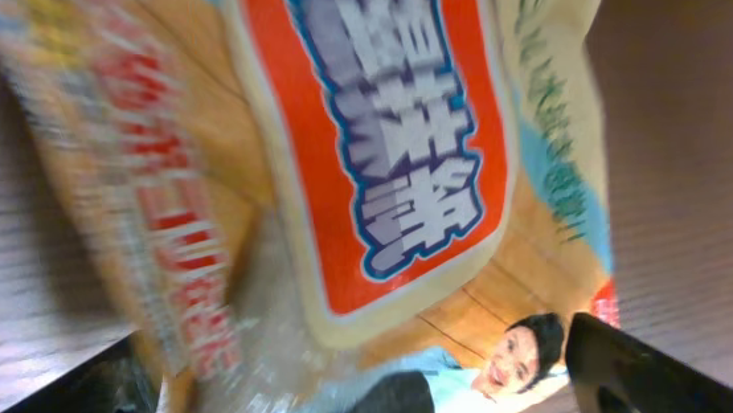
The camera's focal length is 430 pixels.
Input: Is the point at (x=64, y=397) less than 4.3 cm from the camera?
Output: no
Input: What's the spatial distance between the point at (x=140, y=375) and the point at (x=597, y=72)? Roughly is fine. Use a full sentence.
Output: The actual distance between the point at (x=140, y=375) and the point at (x=597, y=72) is close to 14 cm.
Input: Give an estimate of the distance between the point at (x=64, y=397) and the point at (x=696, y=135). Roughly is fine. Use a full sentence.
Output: In the real scene, the point at (x=64, y=397) and the point at (x=696, y=135) are separated by 19 cm, point to point.
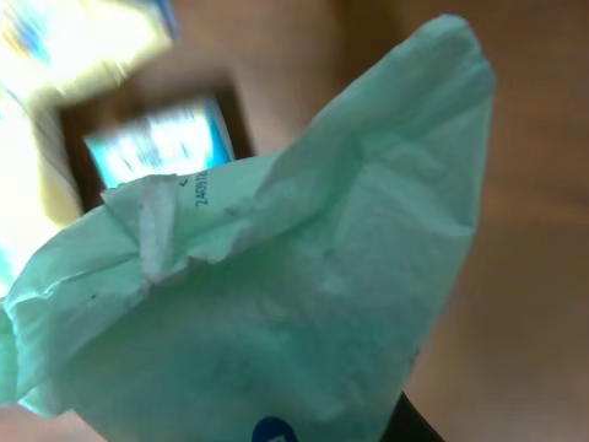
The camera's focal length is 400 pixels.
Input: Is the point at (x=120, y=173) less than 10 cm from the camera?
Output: no
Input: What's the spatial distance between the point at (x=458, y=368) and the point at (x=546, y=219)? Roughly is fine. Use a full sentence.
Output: The actual distance between the point at (x=458, y=368) and the point at (x=546, y=219) is close to 11 cm.
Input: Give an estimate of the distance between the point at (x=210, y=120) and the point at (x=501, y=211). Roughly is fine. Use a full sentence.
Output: In the real scene, the point at (x=210, y=120) and the point at (x=501, y=211) are separated by 15 cm, point to point.
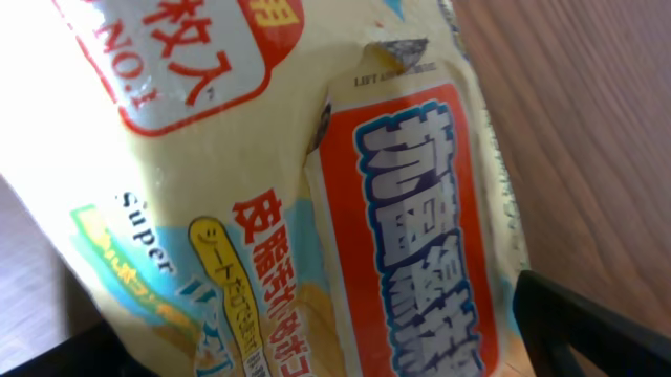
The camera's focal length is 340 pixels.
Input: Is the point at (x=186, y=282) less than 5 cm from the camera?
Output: no
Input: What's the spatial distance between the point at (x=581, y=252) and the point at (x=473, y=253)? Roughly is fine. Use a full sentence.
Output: The actual distance between the point at (x=581, y=252) and the point at (x=473, y=253) is close to 14 cm.
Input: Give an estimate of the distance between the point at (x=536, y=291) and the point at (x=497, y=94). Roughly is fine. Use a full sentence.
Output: In the real scene, the point at (x=536, y=291) and the point at (x=497, y=94) are separated by 10 cm, point to point.
